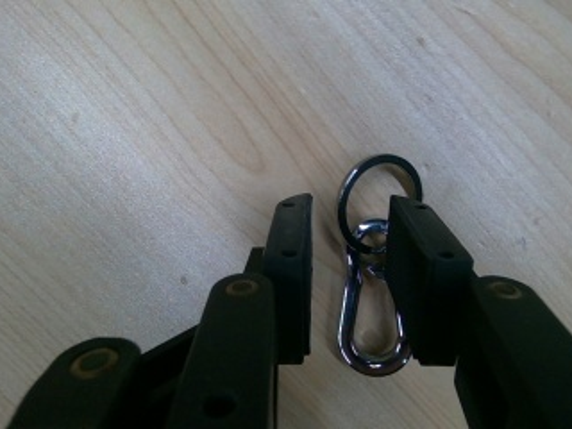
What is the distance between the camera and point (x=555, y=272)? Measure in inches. around 4.8 inches
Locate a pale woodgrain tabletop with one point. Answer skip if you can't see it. (x=118, y=115)
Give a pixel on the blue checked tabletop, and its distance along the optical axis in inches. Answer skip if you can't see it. skip
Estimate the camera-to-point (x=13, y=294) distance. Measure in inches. around 4.7 inches
